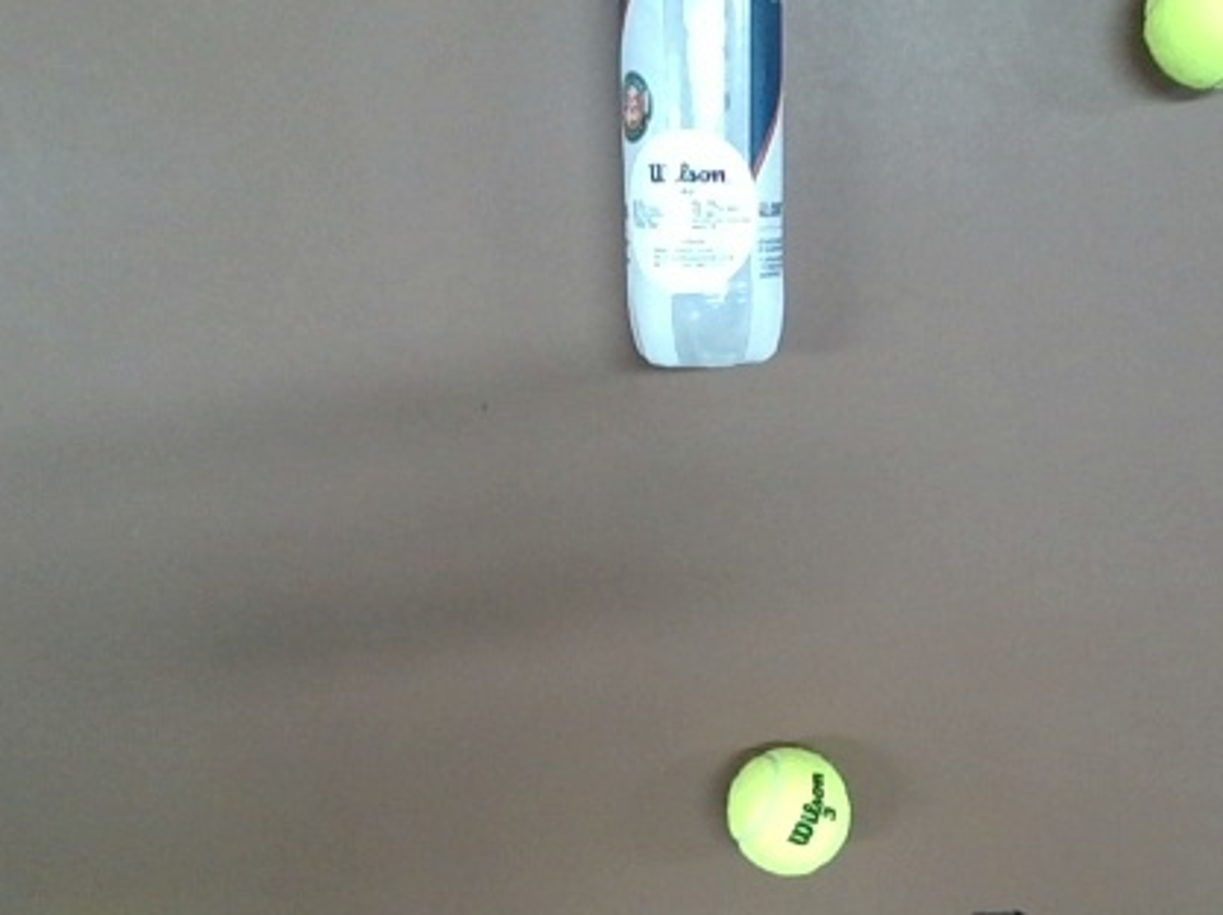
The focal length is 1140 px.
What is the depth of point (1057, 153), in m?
0.57
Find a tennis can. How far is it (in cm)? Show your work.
Pixel: (702, 115)
Edges: (620, 115), (781, 115)
Size in the image = 781 - 620 = 161 px
Actual size ≈ 7.2 cm
Depth = focal length × actual size / size in the image = 1140 × 7.2 / 161 = 51.0 cm
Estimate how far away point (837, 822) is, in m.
0.62
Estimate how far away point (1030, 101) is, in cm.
56.1
